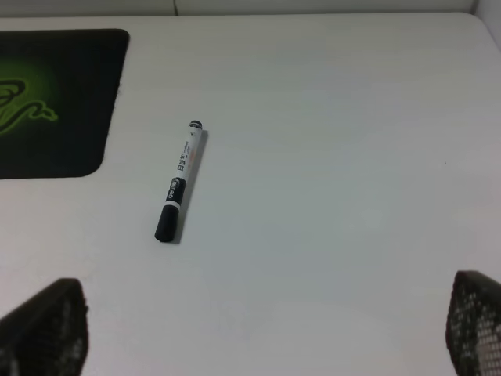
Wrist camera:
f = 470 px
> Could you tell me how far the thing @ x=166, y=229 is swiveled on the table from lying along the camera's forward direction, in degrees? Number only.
10
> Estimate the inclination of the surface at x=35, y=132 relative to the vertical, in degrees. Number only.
88
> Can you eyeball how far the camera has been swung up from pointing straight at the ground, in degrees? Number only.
38
